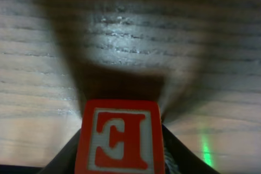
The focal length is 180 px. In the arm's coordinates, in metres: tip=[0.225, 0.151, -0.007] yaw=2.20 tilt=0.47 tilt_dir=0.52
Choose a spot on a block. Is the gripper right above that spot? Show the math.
Block: pixel (120, 141)
Where the gripper would land: (117, 125)
Error right in the image ~ 0.003 m
Error up in the image ~ 0.031 m (measured in the arm's xy plane; from this camera angle, the point appears below the landing spot)
Image right, in the arm's axes = (cos(yaw), sin(yaw)) = (cos(2.20), sin(2.20)) = (-0.589, 0.808)
Image up, in the arm's axes = (-sin(yaw), cos(yaw)) = (-0.808, -0.589)
Move = error right * image right + error up * image up = 0.003 * (-0.589, 0.808) + 0.031 * (-0.808, -0.589) = (-0.027, -0.016) m
Goal = tip + move = (0.225, 0.151) + (-0.027, -0.016) = (0.198, 0.135) m
Length of the move = sqrt((-0.027)**2 + (-0.016)**2) = 0.031 m
Lined up (within 0.02 m)? 0.031 >= 0.02, so no
